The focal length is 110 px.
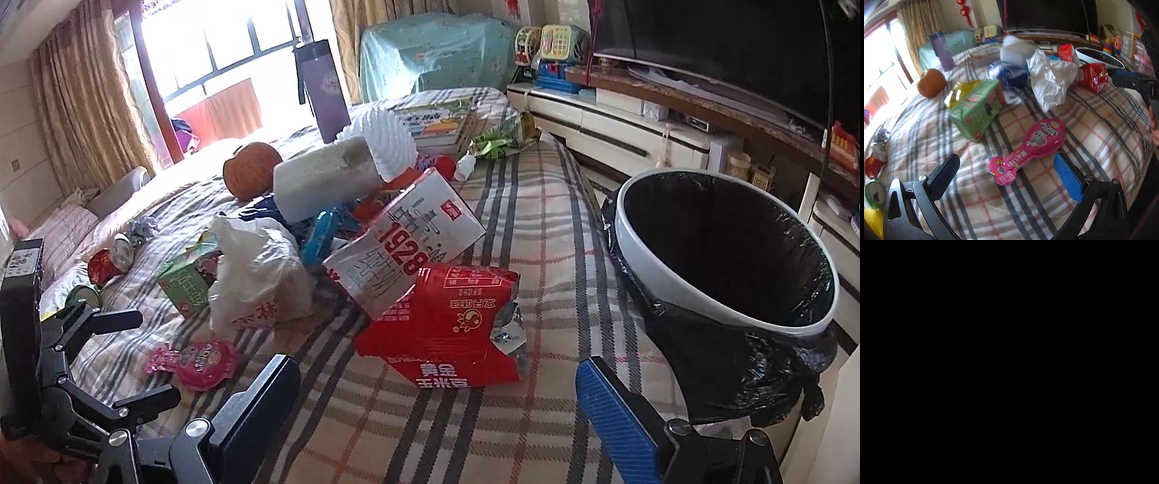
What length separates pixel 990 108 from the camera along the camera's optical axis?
0.161 m

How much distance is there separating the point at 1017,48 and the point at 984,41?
1.676 metres

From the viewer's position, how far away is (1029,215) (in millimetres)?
81

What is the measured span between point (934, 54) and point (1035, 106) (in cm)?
191.6

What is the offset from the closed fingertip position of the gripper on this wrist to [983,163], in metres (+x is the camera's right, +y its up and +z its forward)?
(-0.026, -0.015, -0.005)

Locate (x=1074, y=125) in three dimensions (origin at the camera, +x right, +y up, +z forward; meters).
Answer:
(0.094, -0.006, 0.137)

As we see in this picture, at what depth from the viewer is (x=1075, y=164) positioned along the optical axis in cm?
10.3

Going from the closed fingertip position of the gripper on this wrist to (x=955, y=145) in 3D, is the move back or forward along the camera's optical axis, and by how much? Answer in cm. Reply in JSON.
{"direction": "forward", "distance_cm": 2.3}

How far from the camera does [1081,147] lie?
114mm

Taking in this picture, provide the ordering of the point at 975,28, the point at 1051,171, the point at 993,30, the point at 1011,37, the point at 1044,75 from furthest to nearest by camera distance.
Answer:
the point at 975,28 → the point at 993,30 → the point at 1011,37 → the point at 1044,75 → the point at 1051,171

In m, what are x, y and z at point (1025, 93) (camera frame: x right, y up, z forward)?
(0.035, 0.048, 0.192)

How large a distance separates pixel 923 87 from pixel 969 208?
308 millimetres

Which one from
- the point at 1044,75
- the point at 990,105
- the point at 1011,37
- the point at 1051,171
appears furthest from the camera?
the point at 1011,37

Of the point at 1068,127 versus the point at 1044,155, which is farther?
the point at 1068,127

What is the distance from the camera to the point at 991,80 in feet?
0.527

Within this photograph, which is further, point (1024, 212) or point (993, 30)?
point (993, 30)

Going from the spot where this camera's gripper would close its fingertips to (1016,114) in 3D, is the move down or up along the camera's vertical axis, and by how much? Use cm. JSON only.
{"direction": "up", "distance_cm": 4.4}

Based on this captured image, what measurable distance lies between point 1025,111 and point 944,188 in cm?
14.2

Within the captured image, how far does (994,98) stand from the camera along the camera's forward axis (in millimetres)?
162

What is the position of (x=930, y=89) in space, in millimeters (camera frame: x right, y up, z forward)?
(-210, 89, 259)

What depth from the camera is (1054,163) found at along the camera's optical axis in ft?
0.339

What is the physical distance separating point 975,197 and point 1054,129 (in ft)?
0.387

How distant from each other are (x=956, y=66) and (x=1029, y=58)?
354mm

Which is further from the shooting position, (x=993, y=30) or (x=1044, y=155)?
(x=993, y=30)

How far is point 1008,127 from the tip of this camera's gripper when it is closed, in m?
0.036

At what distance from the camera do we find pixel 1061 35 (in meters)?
0.865

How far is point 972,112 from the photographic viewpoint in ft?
0.427
